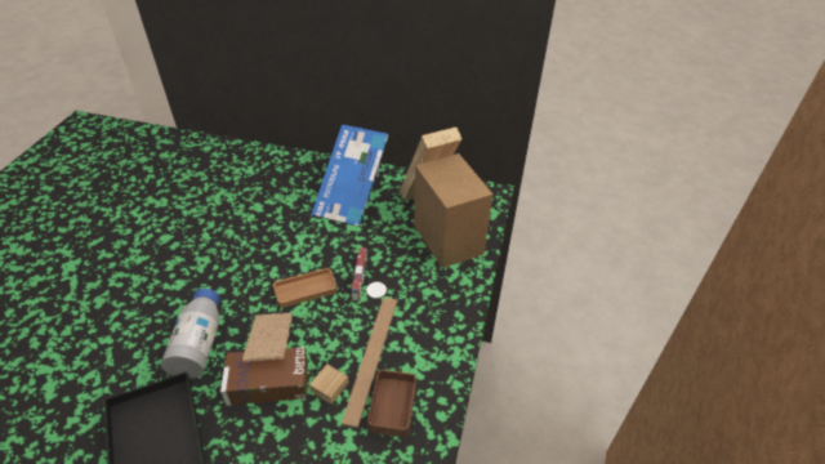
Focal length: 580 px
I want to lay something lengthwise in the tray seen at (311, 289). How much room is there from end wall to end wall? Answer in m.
0.07
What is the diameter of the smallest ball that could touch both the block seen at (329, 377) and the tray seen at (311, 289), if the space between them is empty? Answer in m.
0.11
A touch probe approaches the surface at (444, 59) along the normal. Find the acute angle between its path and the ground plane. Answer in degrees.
0
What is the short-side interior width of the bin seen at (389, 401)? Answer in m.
0.04
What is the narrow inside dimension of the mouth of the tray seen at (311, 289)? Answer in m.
0.03
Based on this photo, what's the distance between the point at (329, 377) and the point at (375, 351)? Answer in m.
0.07
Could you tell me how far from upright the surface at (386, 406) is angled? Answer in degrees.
90
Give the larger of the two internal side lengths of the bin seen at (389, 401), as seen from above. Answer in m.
0.07
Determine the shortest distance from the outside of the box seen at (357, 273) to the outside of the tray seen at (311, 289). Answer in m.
0.02
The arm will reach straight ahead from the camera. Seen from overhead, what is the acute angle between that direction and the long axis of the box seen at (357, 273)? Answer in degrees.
3
